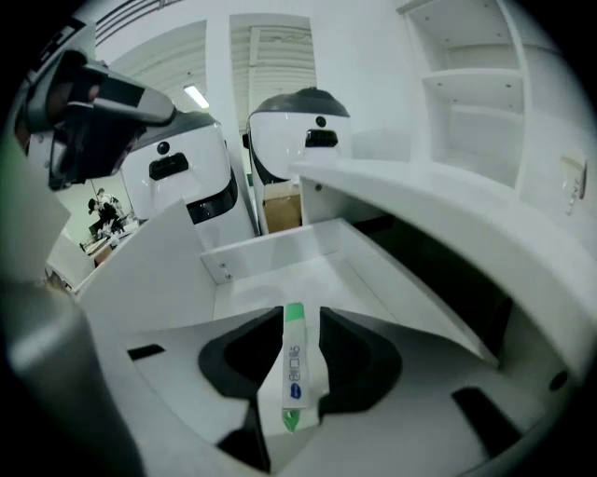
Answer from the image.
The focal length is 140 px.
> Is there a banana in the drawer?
No, there isn't.
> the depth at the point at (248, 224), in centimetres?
84.0
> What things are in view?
Gripper, white and green packaged item, open drawer, shelves, cardboard box, white and black machines, robot arm
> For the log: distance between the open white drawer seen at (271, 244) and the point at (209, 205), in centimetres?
51.1
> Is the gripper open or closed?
The gripper is closed around a white and green item.
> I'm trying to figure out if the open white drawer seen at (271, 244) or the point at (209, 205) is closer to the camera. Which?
open white drawer seen at (271, 244)
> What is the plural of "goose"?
Geese
